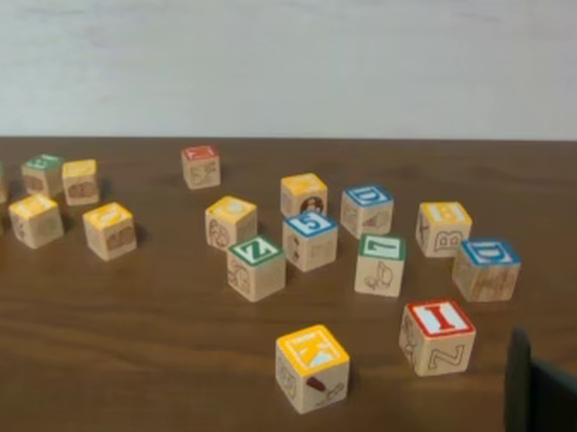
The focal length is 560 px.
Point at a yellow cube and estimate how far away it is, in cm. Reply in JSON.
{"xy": [312, 366], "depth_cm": 29.0}
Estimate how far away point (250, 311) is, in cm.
37.5
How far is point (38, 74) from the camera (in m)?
0.62
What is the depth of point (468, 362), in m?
0.32
